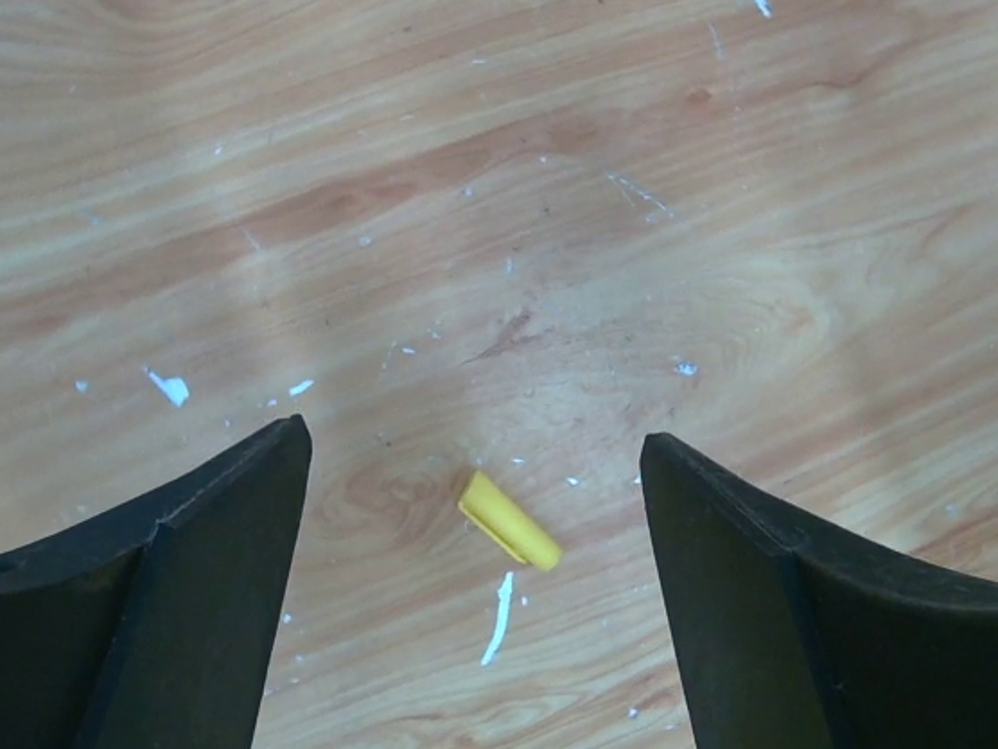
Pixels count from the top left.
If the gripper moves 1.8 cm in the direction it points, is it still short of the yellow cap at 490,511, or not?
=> yes
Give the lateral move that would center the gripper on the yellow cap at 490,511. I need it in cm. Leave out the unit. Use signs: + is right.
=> 0.5
